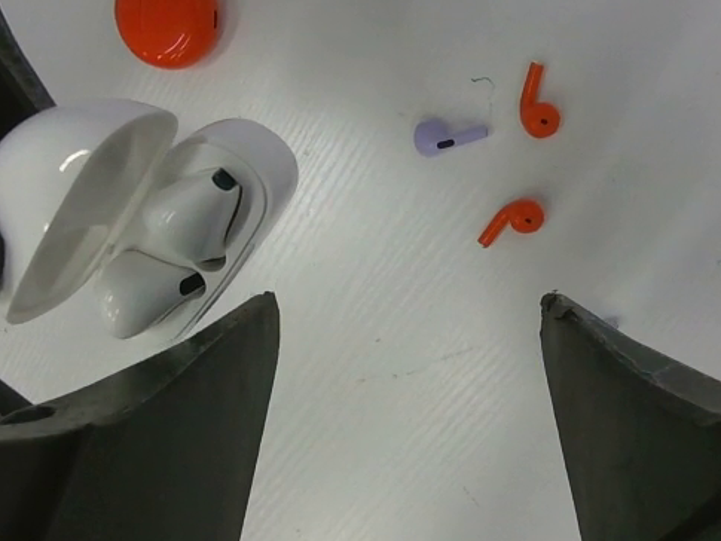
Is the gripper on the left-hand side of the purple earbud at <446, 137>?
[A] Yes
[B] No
A
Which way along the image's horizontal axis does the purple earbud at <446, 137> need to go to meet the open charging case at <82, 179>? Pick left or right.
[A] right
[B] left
B
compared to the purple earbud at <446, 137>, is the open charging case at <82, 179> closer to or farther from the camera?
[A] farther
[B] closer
B
